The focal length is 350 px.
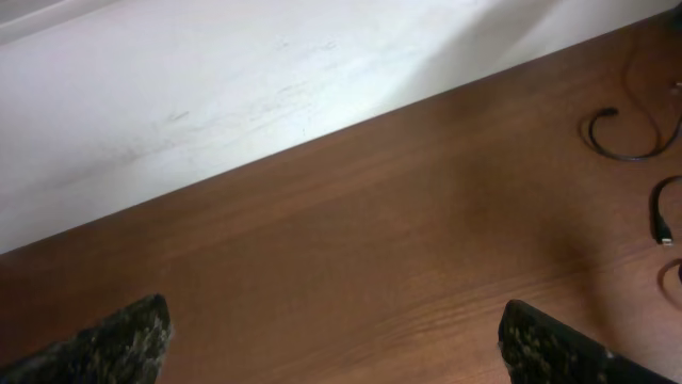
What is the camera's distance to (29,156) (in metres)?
0.558

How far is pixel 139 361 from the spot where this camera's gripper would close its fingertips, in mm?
50

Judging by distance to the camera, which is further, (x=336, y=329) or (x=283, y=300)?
(x=283, y=300)

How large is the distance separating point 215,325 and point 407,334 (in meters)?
0.310

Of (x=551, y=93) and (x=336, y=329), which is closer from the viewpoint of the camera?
(x=336, y=329)

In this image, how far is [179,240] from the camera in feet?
2.177

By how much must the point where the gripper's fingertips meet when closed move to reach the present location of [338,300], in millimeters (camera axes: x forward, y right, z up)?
(456, -4, -137)

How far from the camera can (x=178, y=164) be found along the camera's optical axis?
2.196 ft

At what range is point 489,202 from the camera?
0.583m

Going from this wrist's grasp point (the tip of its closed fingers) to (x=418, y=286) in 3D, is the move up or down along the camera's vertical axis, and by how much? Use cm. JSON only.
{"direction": "down", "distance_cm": 11.2}

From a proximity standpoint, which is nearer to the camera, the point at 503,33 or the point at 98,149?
the point at 98,149

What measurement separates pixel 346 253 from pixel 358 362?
0.168 metres

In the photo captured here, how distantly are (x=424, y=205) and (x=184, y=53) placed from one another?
444 millimetres

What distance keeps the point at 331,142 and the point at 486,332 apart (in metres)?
0.436

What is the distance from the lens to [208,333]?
56.4cm

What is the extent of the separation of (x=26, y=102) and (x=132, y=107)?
0.131 metres

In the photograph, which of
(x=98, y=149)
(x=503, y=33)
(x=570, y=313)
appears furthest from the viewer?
(x=503, y=33)

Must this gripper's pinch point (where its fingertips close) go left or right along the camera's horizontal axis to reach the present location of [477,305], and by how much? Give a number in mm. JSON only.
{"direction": "right", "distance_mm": 202}

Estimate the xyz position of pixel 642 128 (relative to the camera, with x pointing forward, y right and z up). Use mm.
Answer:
(596, 523, 112)

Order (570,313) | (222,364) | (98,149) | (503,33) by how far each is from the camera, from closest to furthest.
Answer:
(570,313) → (222,364) → (98,149) → (503,33)

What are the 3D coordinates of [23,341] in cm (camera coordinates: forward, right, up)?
(62.2, -57.5, -27.0)

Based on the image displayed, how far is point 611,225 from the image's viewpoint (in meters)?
0.527

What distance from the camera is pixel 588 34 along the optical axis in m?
0.701

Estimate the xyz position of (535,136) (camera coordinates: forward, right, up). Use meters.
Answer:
(0.629, 0.354, 0.104)

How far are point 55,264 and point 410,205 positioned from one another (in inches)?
28.14

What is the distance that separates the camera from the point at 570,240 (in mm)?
528

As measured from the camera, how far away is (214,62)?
51.8 centimetres
